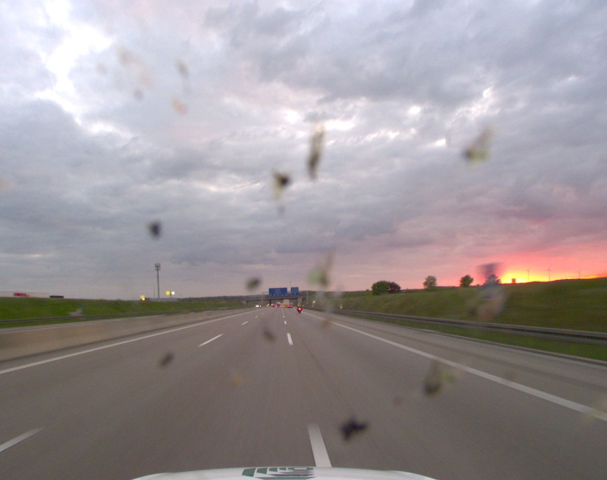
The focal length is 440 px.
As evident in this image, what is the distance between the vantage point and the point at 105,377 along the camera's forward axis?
8897mm

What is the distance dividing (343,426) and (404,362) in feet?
20.6

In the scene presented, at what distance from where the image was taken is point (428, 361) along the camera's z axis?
11.4 metres

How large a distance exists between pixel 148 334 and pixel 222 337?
525 cm

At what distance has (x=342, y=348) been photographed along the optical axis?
1457 centimetres

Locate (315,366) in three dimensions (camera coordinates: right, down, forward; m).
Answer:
(0.26, 3.05, 10.42)

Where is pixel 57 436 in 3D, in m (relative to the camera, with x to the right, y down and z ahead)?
(-2.91, 2.27, 4.71)

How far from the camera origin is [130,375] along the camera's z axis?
30.1 ft

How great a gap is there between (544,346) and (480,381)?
673 cm

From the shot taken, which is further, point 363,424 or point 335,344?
point 335,344

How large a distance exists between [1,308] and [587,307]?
54.1m

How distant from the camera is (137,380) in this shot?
8.57 meters

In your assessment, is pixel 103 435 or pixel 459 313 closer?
pixel 103 435

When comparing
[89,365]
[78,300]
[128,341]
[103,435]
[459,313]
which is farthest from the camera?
[78,300]

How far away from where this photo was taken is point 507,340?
15.8m

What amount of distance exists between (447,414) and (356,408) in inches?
48.2

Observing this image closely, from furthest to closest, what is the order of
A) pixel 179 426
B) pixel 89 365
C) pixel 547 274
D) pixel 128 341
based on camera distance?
pixel 547 274 → pixel 128 341 → pixel 89 365 → pixel 179 426

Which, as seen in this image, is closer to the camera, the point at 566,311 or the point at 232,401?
the point at 232,401

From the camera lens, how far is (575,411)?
6005 millimetres

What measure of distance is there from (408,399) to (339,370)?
3287mm

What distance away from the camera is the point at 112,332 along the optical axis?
1985cm

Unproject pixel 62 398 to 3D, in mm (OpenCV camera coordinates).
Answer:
(-4050, 2593, 6757)

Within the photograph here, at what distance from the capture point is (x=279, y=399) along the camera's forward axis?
667 cm
